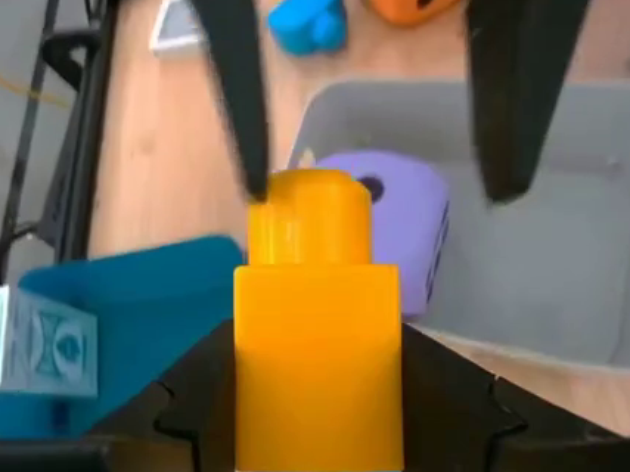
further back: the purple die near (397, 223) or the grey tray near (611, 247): The grey tray
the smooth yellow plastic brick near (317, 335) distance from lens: 0.086 metres
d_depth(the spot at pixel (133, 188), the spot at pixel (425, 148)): 0.084 metres
